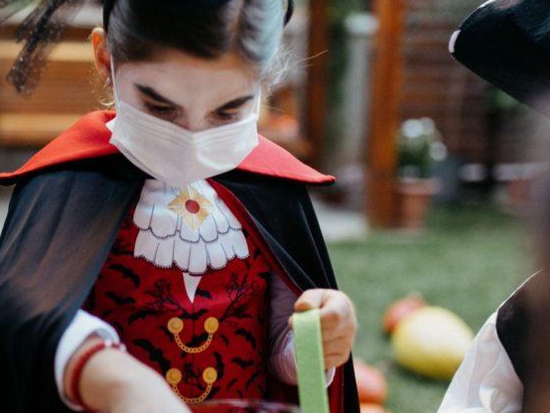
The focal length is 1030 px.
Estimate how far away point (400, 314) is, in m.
5.527
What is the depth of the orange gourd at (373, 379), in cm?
434.4
